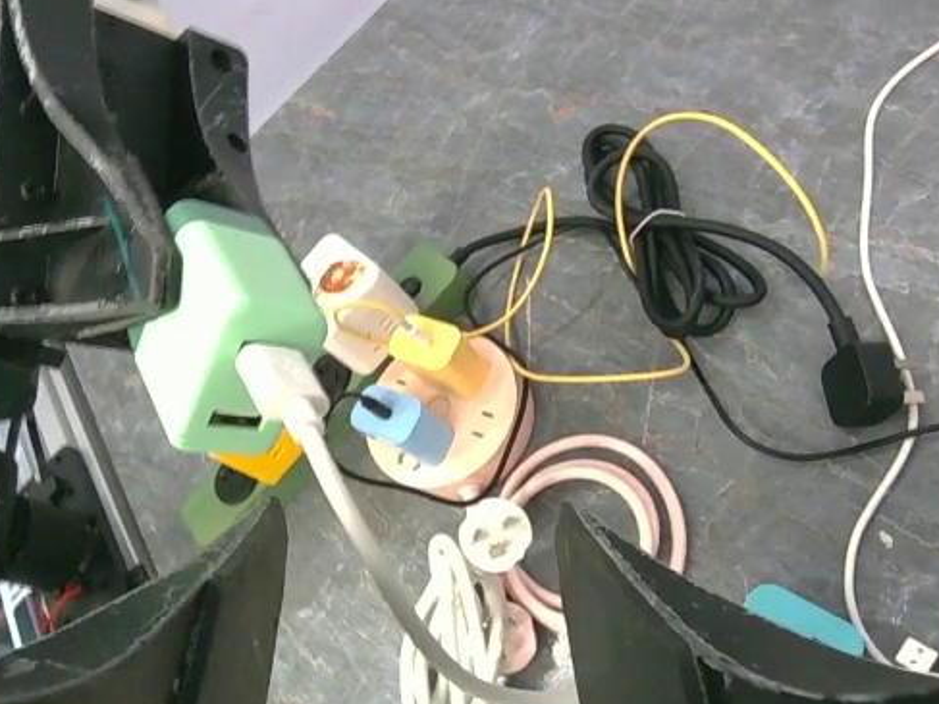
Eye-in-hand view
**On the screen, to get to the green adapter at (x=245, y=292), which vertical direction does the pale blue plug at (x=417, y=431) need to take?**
Up.

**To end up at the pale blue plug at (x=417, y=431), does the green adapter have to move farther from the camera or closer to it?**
Farther.

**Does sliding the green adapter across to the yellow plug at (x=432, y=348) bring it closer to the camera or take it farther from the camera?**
Farther.

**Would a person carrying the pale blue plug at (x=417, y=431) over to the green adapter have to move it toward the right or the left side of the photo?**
Left.

